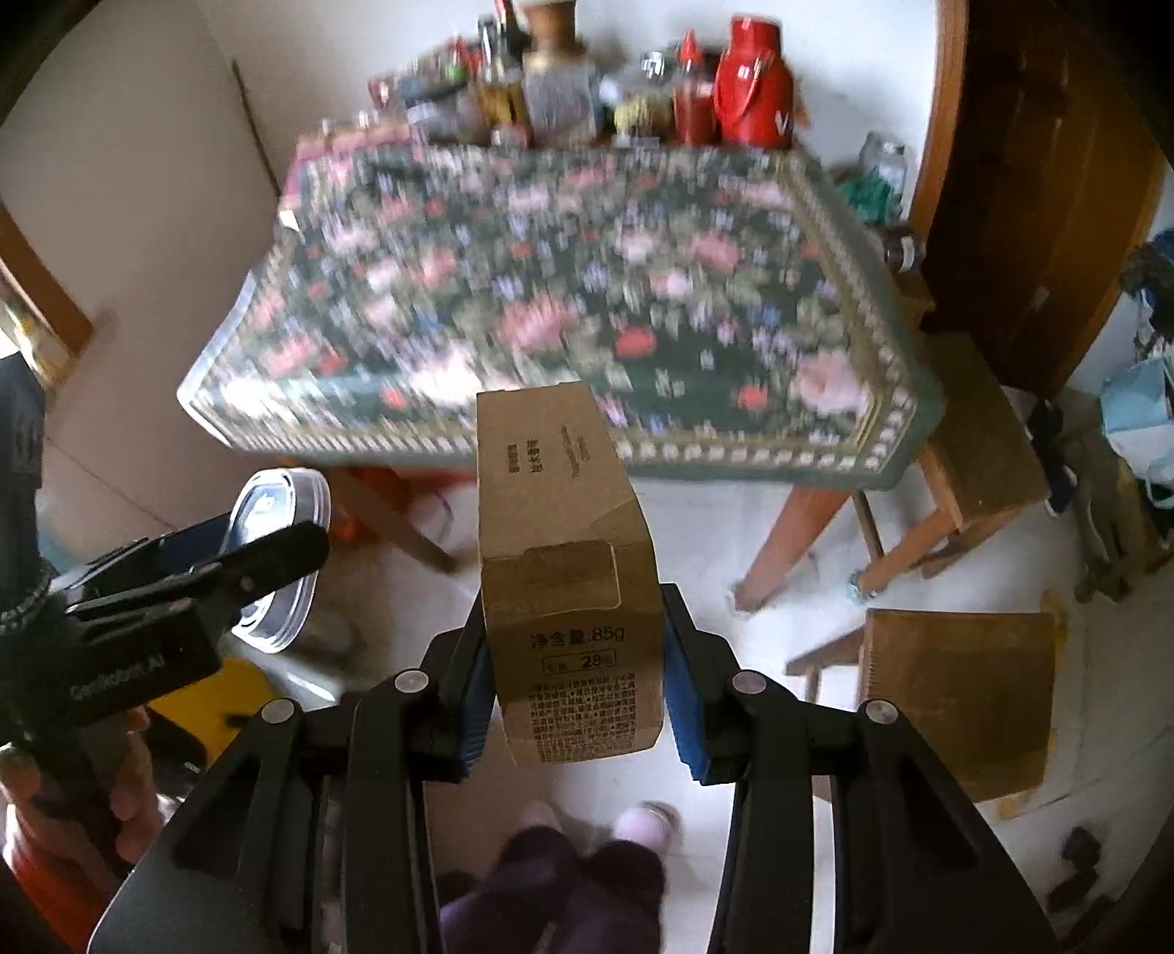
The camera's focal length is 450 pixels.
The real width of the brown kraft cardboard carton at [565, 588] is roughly 37 mm.
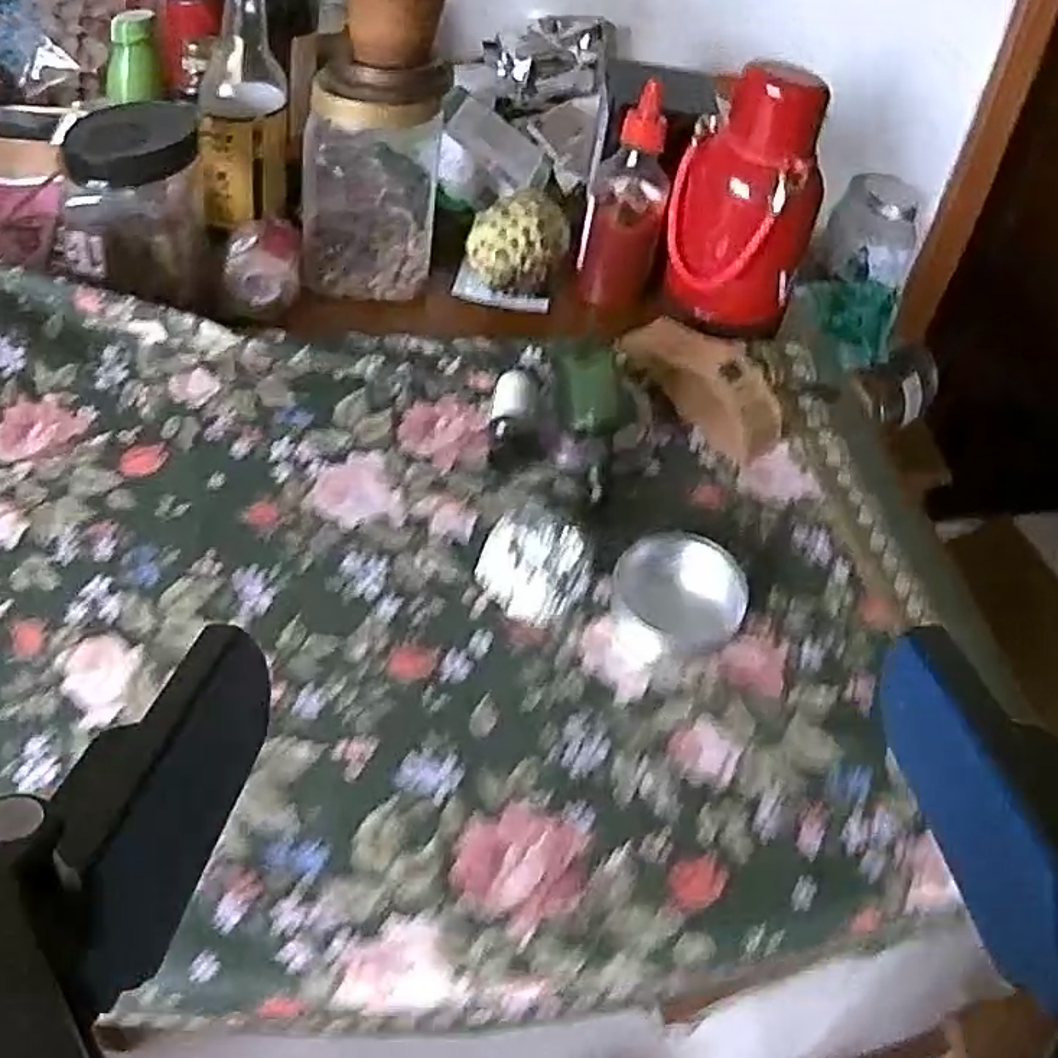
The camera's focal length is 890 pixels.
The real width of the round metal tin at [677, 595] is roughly 74 mm.
